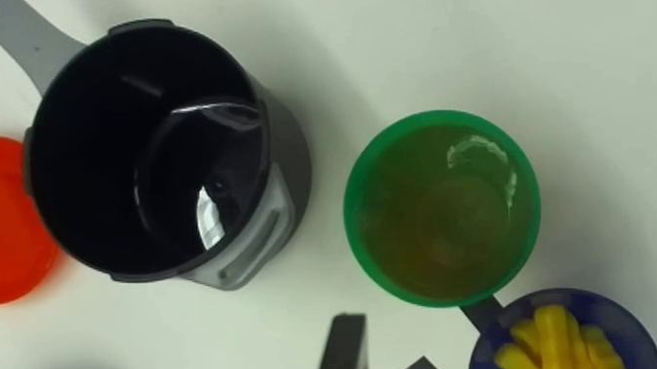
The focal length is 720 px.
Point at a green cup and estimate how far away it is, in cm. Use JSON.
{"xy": [443, 184], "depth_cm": 36.0}
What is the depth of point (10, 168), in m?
0.417
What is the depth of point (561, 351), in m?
0.313
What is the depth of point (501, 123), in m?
0.370
